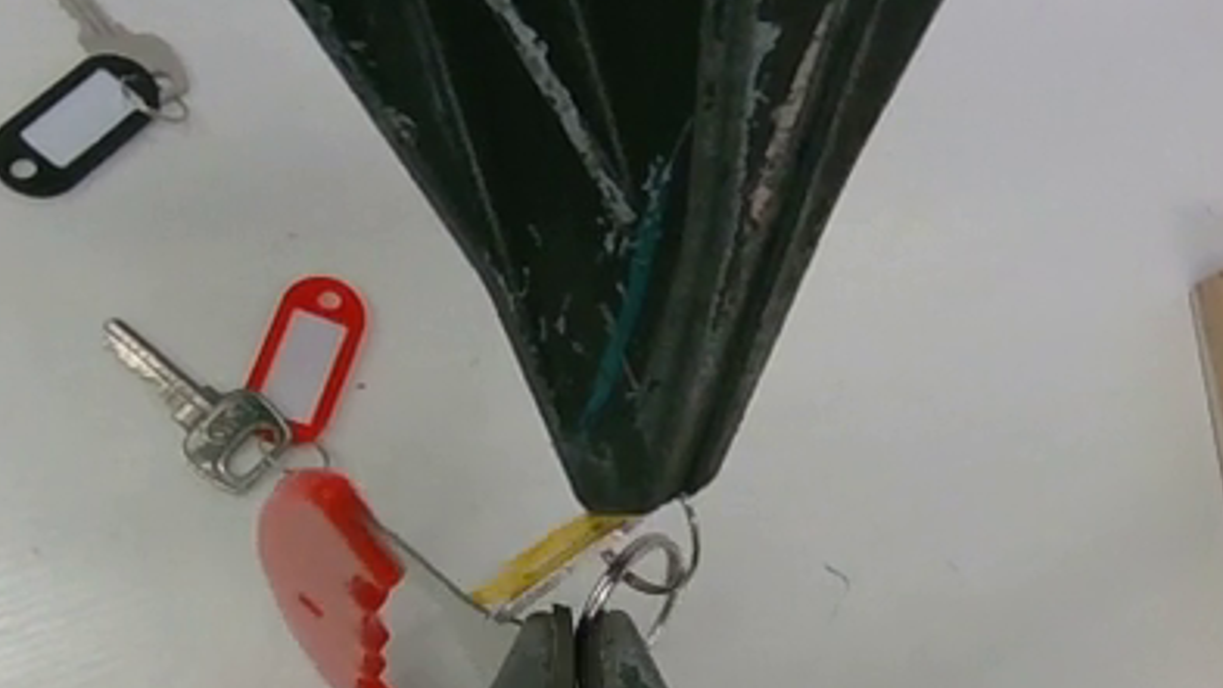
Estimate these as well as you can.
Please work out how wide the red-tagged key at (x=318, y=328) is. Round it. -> Just about 0.02 m.
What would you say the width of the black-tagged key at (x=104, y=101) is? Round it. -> Maybe 0.02 m.
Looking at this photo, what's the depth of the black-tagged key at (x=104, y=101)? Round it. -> Close to 0.31 m.
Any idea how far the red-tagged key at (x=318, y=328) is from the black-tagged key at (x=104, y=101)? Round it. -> It's about 0.08 m.
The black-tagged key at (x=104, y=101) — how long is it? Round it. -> I'd put the black-tagged key at (x=104, y=101) at 0.05 m.
